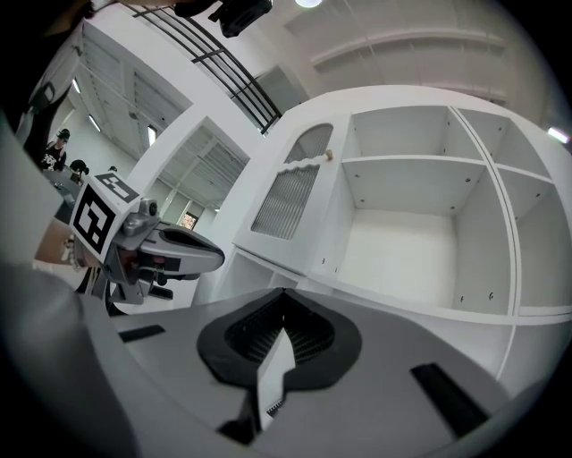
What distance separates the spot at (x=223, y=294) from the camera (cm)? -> approximately 40.5 centimetres
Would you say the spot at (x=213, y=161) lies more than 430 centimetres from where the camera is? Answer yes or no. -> no
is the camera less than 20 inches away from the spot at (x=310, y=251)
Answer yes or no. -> yes
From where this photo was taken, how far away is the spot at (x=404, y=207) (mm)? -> approximately 376 millimetres
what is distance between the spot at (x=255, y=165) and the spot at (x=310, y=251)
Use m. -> approximately 1.459 metres
